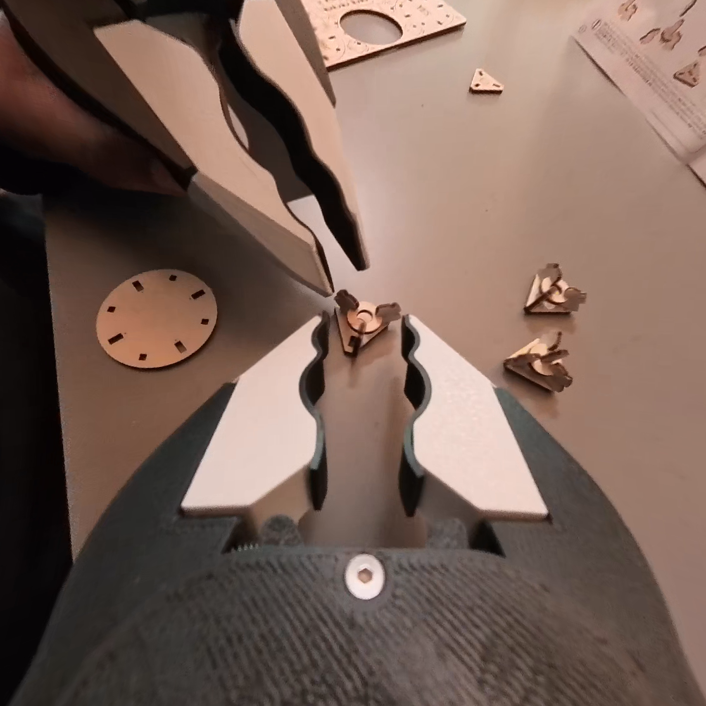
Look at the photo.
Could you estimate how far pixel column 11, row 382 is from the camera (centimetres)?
About 15 cm.

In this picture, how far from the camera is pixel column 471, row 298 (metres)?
The depth is 0.19 m.

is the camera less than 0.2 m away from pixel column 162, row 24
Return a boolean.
true

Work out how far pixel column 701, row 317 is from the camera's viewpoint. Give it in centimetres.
20 cm.

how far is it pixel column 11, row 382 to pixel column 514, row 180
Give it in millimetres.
Straight line: 305 mm.

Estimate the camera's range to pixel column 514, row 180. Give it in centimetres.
Somewhere near 23 cm.

